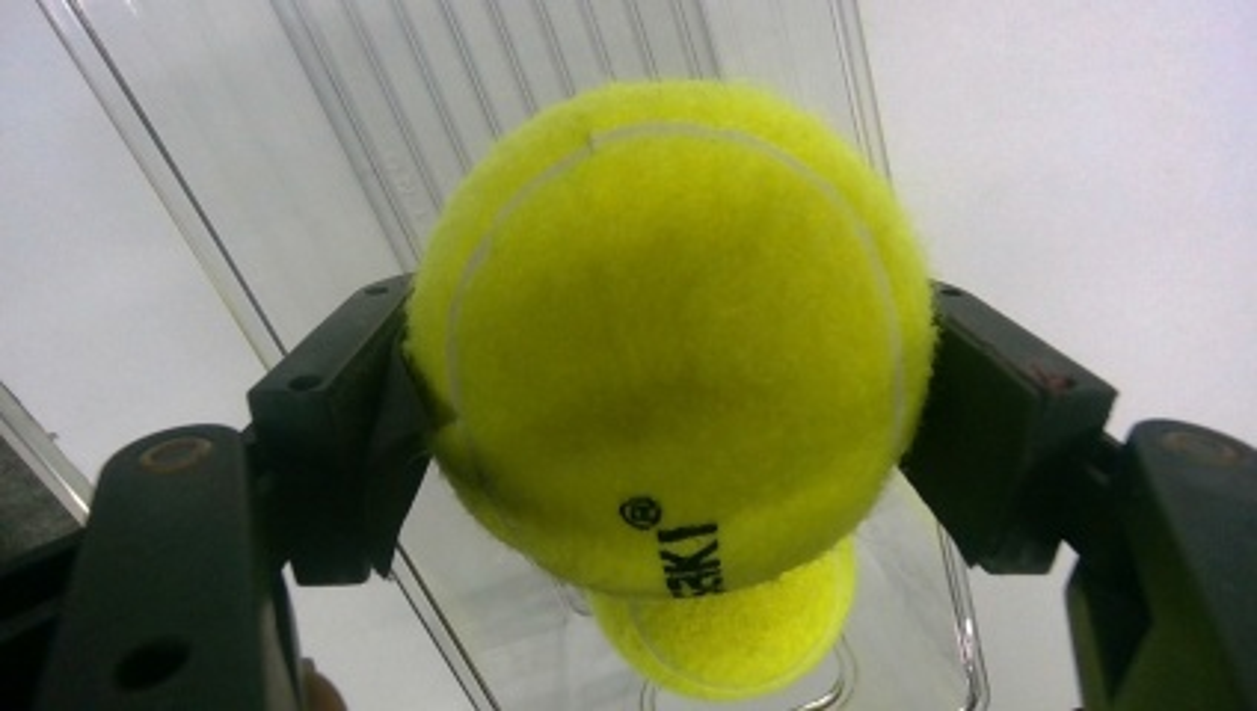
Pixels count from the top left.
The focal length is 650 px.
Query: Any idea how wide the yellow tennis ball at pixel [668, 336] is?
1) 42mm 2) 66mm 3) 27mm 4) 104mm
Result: 2) 66mm
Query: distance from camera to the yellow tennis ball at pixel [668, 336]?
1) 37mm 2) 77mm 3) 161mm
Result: 2) 77mm
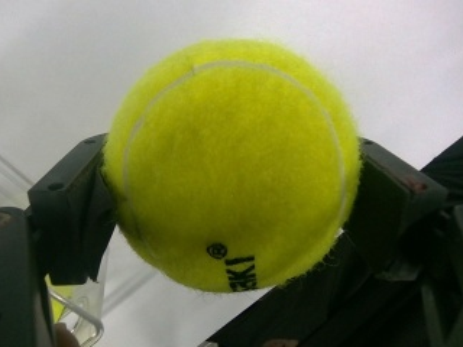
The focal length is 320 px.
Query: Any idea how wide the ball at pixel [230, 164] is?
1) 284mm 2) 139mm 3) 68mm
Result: 3) 68mm
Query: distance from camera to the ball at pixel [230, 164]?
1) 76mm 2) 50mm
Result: 1) 76mm
